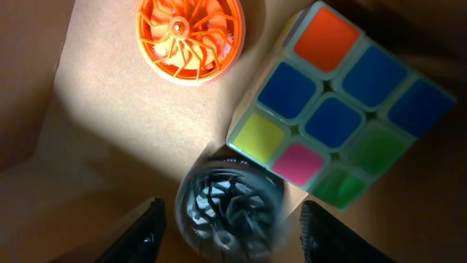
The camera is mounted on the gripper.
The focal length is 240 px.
Operator check: the colourful puzzle cube at <338, 108> left or right of TCP?

Right

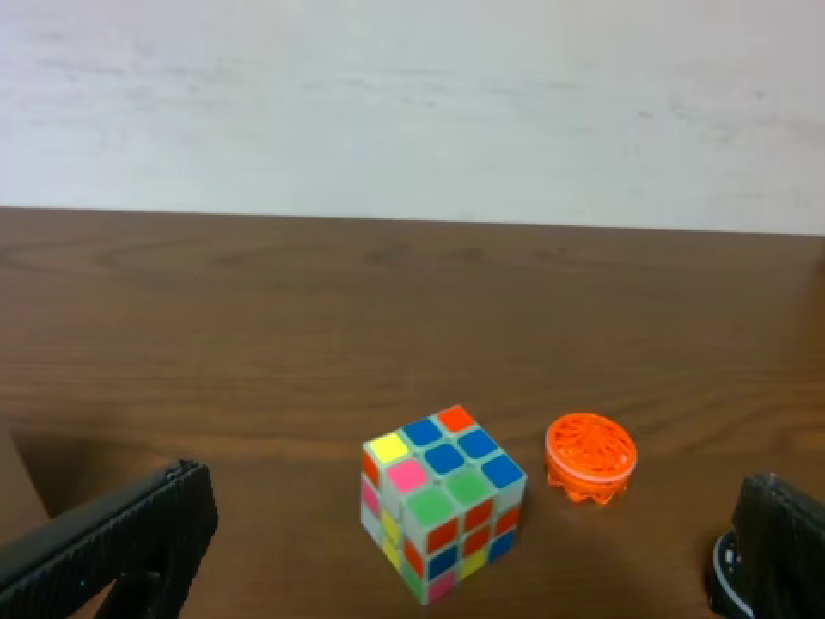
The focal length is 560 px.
Operator check: the colourful puzzle cube at <442, 480> left or right of TCP?

Left

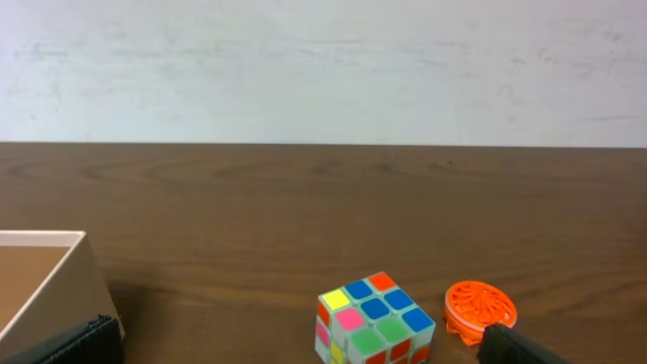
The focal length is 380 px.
Operator check: the colourful puzzle cube at <375, 329> left or right of TCP?

Right

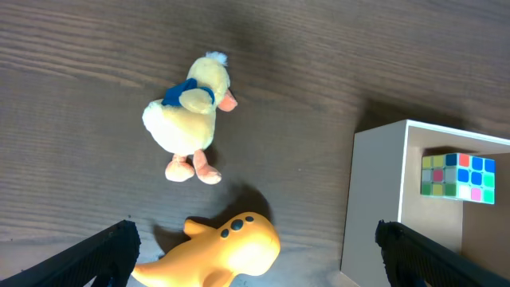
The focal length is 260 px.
Operator check: the yellow toy at <233, 250> left or right of TCP?

Left

